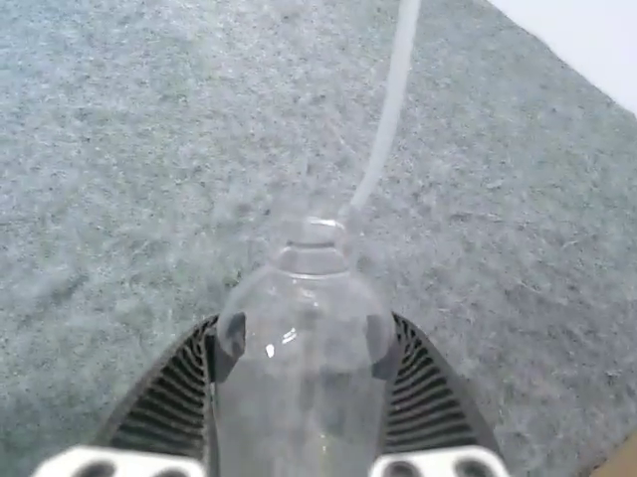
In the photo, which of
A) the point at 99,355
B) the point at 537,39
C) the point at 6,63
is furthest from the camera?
the point at 537,39

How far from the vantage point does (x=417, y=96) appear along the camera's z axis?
0.318 m

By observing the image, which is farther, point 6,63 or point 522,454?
point 6,63

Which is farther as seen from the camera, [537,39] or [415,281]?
[537,39]

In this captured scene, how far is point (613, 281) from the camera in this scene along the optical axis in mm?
269

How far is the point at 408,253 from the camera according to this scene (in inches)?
10.02

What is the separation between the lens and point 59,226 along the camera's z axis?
0.230 meters

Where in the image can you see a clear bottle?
(301, 339)

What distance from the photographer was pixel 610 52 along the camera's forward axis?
34.8cm

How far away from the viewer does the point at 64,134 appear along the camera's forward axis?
25.8 cm

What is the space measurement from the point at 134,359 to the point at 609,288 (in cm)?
26.3

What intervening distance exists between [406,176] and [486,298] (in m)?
0.088

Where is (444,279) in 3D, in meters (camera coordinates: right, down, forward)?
(0.065, 0.023, 0.250)

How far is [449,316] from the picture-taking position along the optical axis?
0.787 ft

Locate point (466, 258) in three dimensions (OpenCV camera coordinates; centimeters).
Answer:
(8.0, 1.1, 25.9)

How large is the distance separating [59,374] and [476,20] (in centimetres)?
38.9

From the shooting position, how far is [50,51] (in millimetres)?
287

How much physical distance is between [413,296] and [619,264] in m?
0.139
